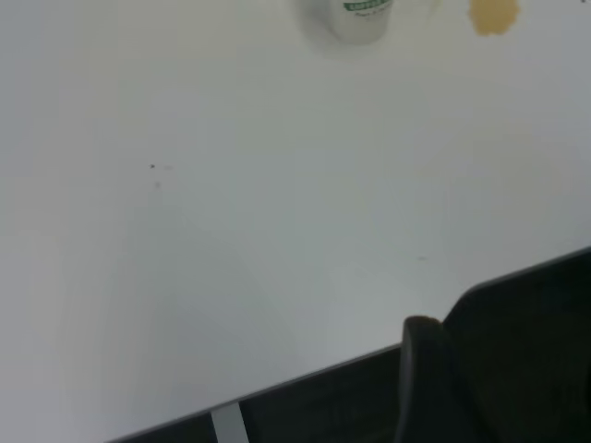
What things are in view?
A white surface, part of a white container with green markings, a yellowish-brown patch, a light strip, and a dark object at the lower right.
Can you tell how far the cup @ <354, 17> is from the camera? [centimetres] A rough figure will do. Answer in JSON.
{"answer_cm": 57}
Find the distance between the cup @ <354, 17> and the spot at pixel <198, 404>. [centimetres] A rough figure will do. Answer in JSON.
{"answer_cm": 40}
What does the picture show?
A blurry view of a mostly bare white surface with a white container with green lettering at the top edge and a dark area with a dark gripper-like part at the bottom.
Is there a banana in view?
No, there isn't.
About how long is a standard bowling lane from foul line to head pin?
It is about 18 meters, or 60 feet, long.
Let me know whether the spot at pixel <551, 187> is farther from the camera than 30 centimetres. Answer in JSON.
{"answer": true}
